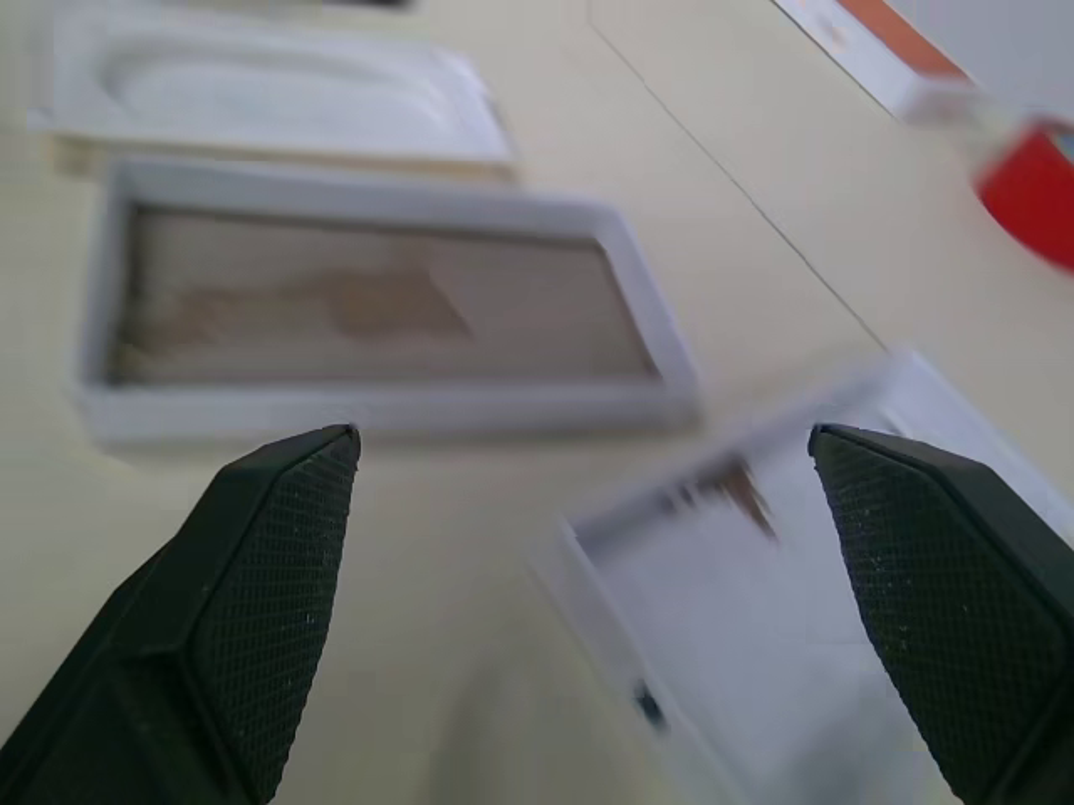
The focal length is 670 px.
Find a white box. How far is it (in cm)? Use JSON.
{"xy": [277, 200], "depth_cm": 24.3}
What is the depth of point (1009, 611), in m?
0.061
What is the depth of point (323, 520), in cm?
8.6
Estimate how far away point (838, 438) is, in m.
0.094
